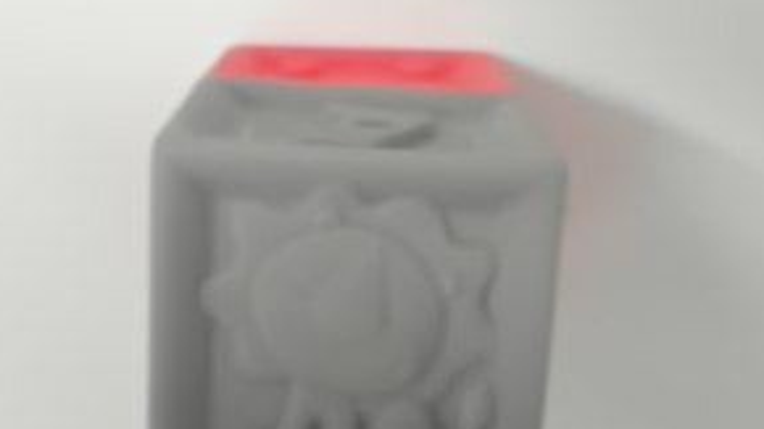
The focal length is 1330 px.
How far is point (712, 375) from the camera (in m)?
0.29
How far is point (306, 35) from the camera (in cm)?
27.3
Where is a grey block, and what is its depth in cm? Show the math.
Pixel: (356, 235)
Endpoints: (155, 289), (552, 308)
Apparent size = sqrt((552 - 155)^2 + (308 - 289)^2) = 397 px
Real size: about 5.3 cm
Depth = focal length * real size / apparent size = 1330 * 5.3 / 397 = 17.8 cm
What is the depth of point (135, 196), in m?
0.28
